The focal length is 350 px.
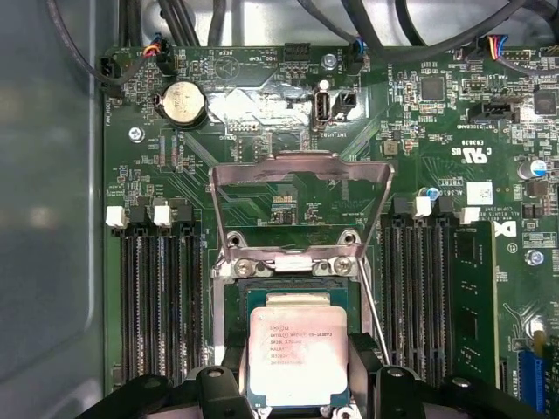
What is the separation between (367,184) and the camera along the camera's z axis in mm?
172

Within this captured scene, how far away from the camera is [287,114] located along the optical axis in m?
0.172

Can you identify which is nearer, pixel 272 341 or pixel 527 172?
pixel 272 341

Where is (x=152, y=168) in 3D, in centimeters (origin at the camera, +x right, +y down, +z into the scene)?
(-6.2, -2.2, 16.9)

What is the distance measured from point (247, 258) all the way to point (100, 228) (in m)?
0.073

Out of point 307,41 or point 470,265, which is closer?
point 470,265

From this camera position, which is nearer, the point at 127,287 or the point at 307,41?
the point at 127,287

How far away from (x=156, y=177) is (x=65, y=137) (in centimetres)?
4.2

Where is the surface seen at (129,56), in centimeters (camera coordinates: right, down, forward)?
(-7.5, -7.9, 17.1)

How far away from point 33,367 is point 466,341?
176mm

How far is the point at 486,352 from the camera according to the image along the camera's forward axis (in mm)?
143

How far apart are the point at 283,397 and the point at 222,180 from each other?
10.2 centimetres

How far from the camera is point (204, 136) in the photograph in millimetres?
171

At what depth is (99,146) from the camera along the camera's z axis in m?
0.167

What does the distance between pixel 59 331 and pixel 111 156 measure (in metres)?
0.082

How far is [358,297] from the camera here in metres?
0.168

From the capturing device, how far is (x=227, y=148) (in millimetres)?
171

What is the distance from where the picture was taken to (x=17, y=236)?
0.114 metres

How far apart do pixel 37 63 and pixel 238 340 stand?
0.426 ft

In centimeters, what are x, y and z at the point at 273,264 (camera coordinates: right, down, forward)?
(-0.3, 2.4, 16.4)

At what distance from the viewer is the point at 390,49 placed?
17.3 centimetres
